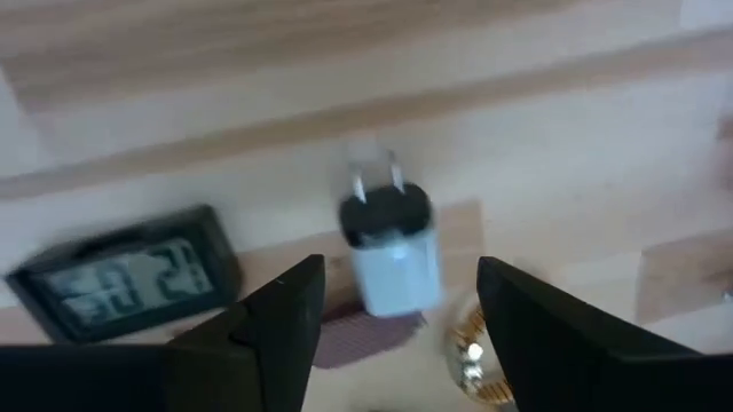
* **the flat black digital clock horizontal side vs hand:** Left.
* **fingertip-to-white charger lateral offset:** Left by 4mm.
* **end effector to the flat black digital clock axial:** 9mm.
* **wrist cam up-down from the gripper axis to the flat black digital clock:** Down by 10mm.
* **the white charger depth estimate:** 111mm.
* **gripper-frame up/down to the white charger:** Up by 6mm.
